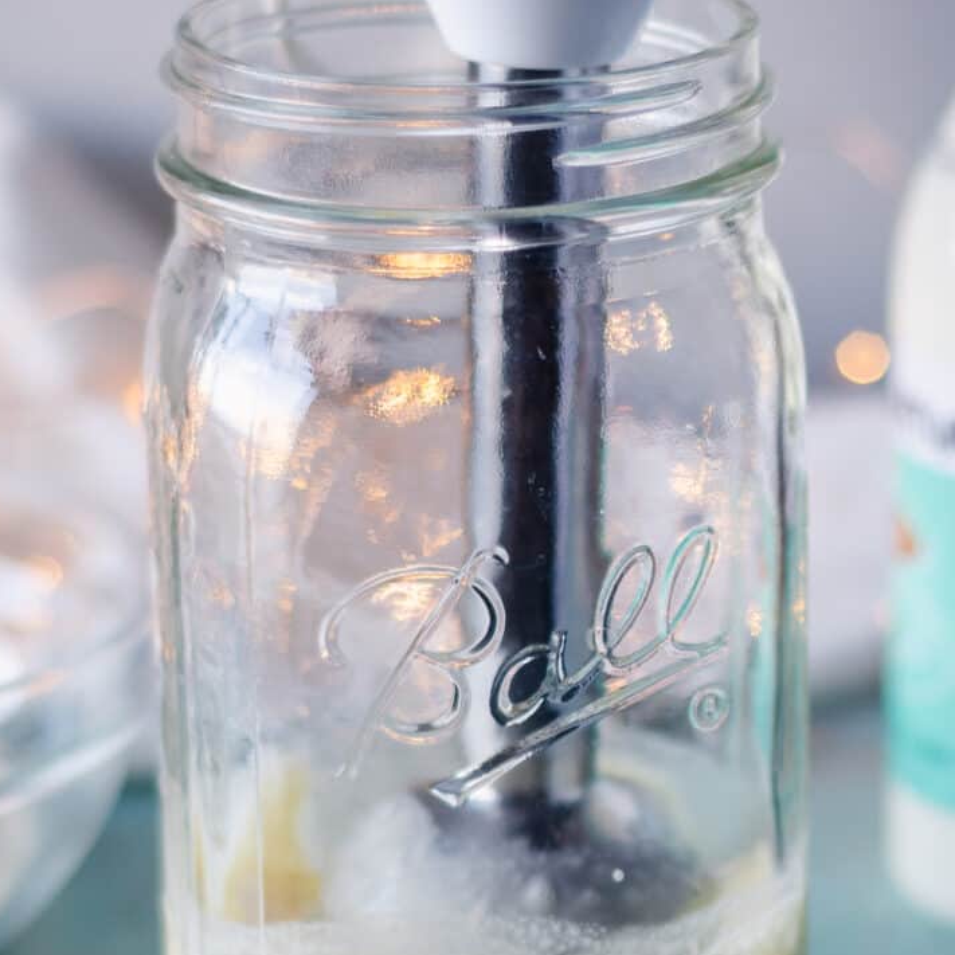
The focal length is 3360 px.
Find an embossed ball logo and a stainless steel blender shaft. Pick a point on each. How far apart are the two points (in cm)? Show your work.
Embossed ball logo: at (543, 658), depth ≈ 48.6 cm
Stainless steel blender shaft: at (532, 419), depth ≈ 47.7 cm
Difference in the image plane ≈ 3.4 cm
Depth difference = 48.6 − 47.7 = 0.9 cm
Distance = √(difference in the image plane² + depth difference²) = √(3.4² + 0.9²) = 3.5 cm
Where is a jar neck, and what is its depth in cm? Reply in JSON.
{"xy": [460, 121], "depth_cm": 45.7}
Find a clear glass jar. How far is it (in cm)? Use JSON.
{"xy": [478, 625], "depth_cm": 48.5}
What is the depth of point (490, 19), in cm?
45.9
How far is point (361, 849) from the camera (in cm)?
50.0
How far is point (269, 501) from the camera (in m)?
0.489
